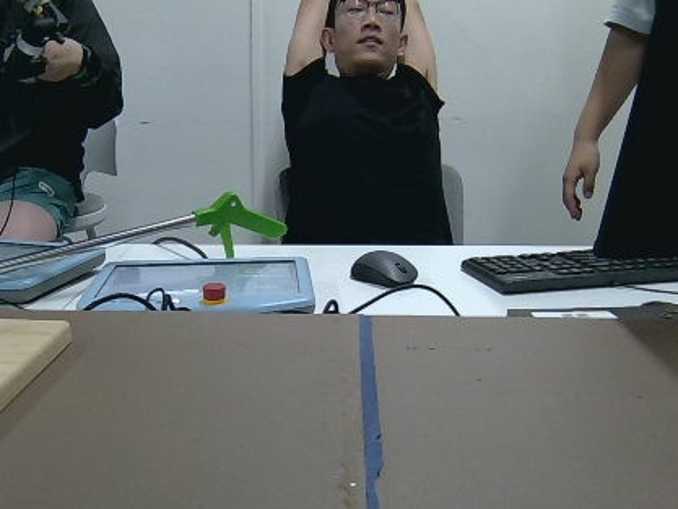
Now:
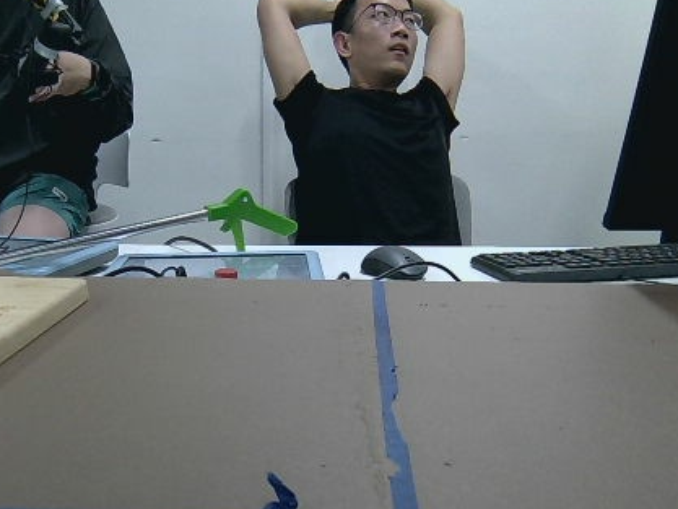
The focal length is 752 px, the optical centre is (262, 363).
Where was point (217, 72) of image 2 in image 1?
[206, 52]
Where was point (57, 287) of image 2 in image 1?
[41, 332]
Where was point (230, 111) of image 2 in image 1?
[219, 92]
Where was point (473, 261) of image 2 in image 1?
[464, 265]
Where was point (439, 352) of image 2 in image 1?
[425, 412]
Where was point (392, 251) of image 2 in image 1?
[382, 256]
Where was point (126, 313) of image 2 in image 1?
[109, 360]
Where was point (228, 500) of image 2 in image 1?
out of view
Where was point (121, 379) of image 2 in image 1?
[103, 450]
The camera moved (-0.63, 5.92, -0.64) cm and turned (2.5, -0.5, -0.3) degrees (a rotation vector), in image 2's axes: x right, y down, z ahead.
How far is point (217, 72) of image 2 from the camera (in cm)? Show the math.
In image 1: (206, 52)
Lens distortion: small
Corrected for the turn = (206, 52) rotated by (-2.5, 0.5, 0.3) degrees = (215, 90)
Parallax in y = 90 - 72 = 18 px
Pixels from centre = 90 - 363 = -273 px
Depth = (focal length * move down - pixels from centre * move ahead) / parallax = (752 * 5.92 - (-273) * (-0.64)) / 18 = (4451.84 - 174.72) / 18 = 4277.12 / 18 = 237.6 cm
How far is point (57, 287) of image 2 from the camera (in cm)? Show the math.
In image 1: (41, 332)
Lens distortion: small
Corrected for the turn = (41, 332) rotated by (-2.5, 0.5, 0.3) degrees = (48, 364)
Parallax in y = 364 - 287 = 77 px
Pixels from centre = 364 - 363 = 1 px
Depth = (focal length * move down - pixels from centre * move ahead) / parallax = (752 * 5.92 - 1 * (-0.64)) / 77 = (4451.84 - (-0.64)) / 77 = 4452.48 / 77 = 57.8 cm
